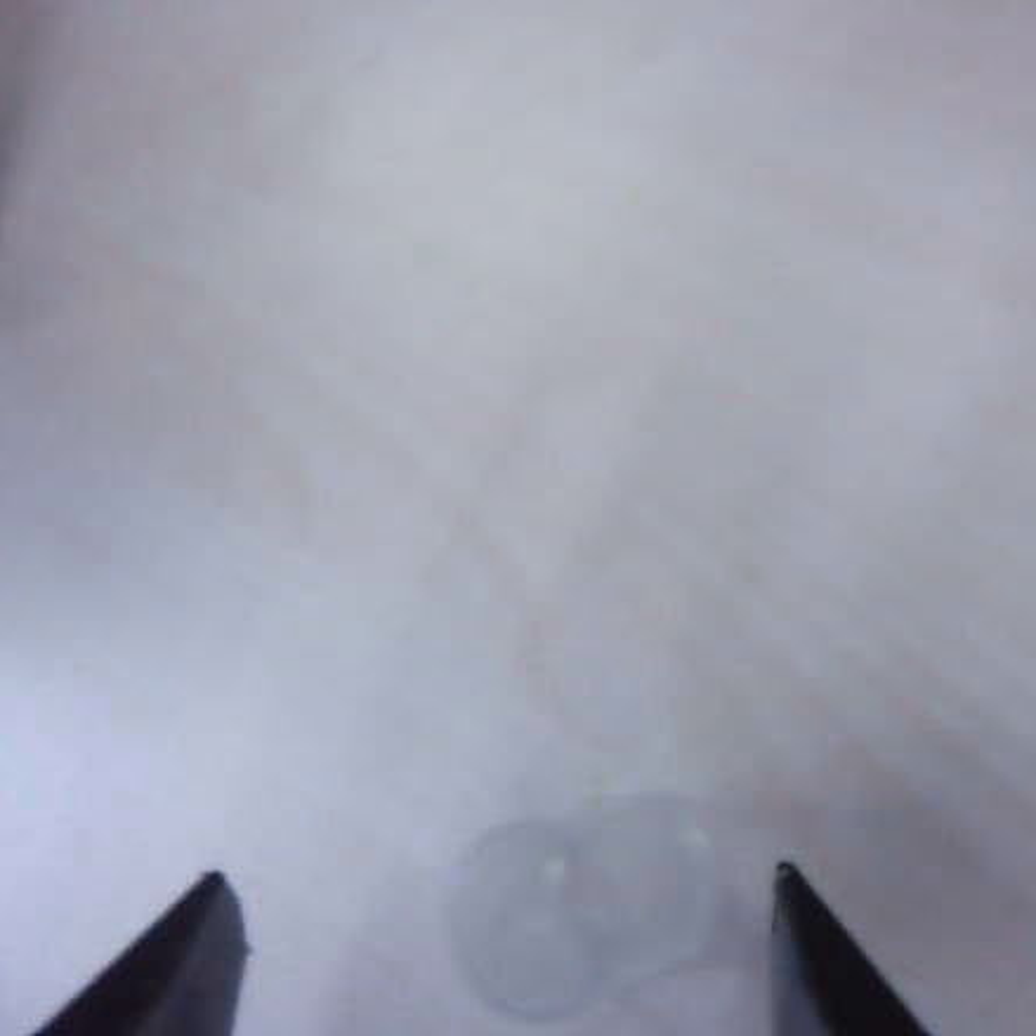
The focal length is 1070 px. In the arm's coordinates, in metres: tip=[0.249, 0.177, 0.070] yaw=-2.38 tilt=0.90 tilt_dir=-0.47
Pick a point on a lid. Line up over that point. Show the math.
Lid: at (584, 916)
Spot straight below the gripper: (680, 855)
Error right in the image: about -0.013 m
Error up in the image: about -0.008 m
Image right, in the arm's axes = (cos(yaw), sin(yaw)) = (cos(-2.38), sin(-2.38)) = (-0.724, -0.690)
Image up, in the arm's axes = (-sin(yaw), cos(yaw)) = (0.690, -0.724)
Move = error right * image right + error up * image up = -0.013 * (-0.724, -0.690) + (-0.008) * (0.690, -0.724) = (0.004, 0.015) m
Goal = tip + move = (0.249, 0.177) + (0.004, 0.015) = (0.253, 0.192) m
Length of the move = sqrt(0.004^2 + 0.015^2) = 0.016 m
Lined up before the move (within 0.02 m)? 0.016 < 0.02, so yes
